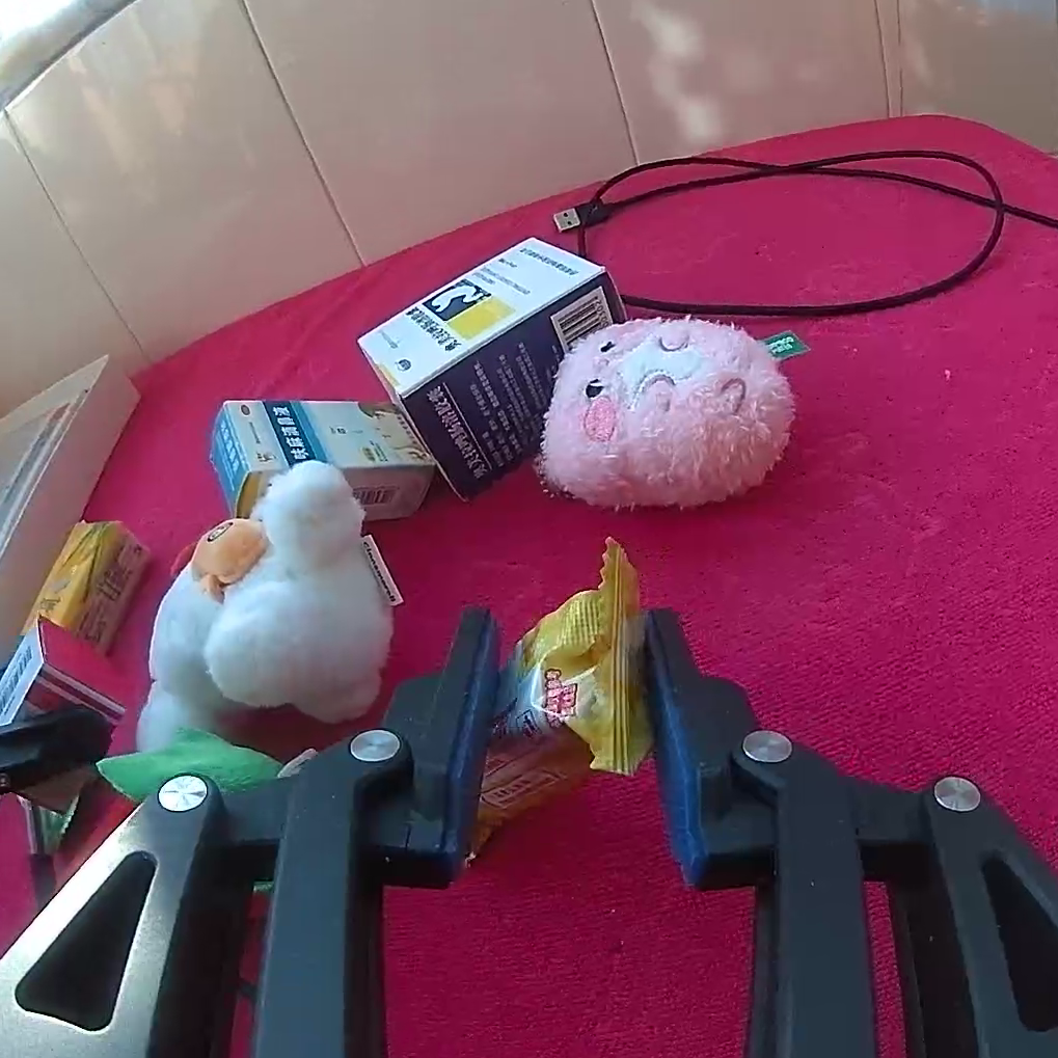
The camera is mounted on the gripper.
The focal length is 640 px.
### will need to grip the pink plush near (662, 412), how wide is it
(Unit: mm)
Roughly 70 mm

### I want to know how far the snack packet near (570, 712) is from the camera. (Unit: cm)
Roughly 9.1 cm

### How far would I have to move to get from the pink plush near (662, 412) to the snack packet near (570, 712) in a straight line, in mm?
Roughly 94 mm

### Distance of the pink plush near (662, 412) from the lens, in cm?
Roughly 16.5 cm

